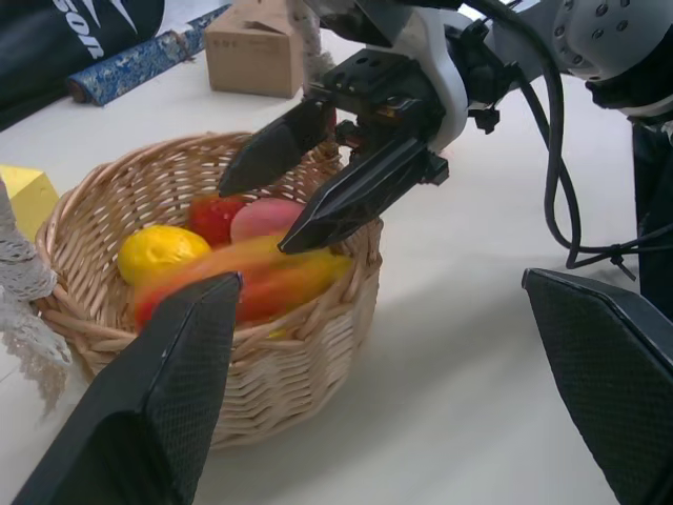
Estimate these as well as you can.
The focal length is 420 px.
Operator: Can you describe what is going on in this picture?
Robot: A black robot gripper reaches over a wicker basket of colorful fruit on a white table, with another gripper's dark fingers in the foreground.
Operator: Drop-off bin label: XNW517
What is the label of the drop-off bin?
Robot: XNW517
Operator: So how far away from us is the lemon at (161, 254) in this picture? Use cm.
Robot: 27.5 centimeters.
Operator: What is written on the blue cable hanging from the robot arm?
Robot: The cable hanging from the robot arm is black, not blue, and no writing is visible on it.
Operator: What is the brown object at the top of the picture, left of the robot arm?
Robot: A cardboard box
